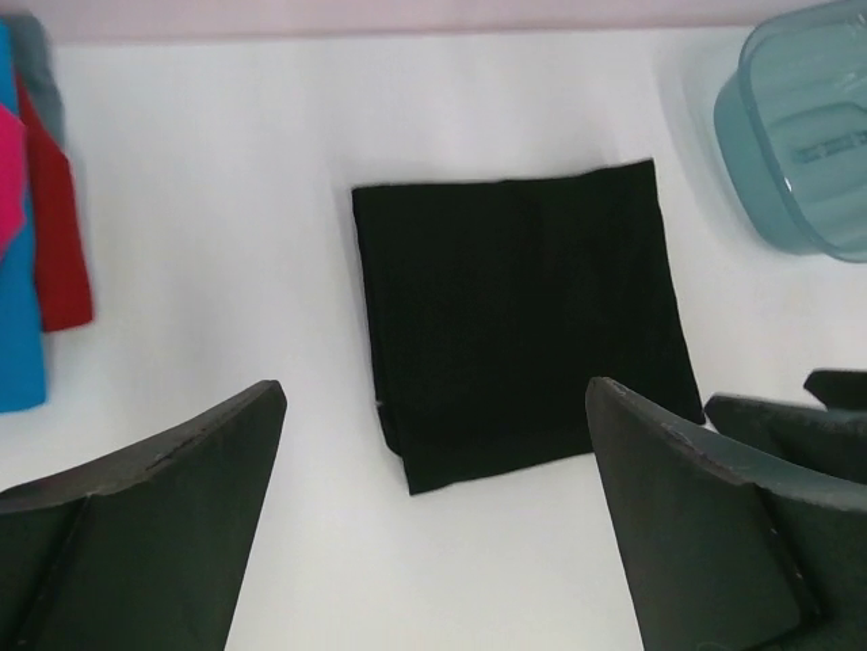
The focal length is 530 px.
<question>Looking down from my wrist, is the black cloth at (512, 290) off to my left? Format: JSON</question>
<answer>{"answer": false}</answer>
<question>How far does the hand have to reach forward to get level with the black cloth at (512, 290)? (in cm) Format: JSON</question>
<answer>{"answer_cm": 23.5}</answer>
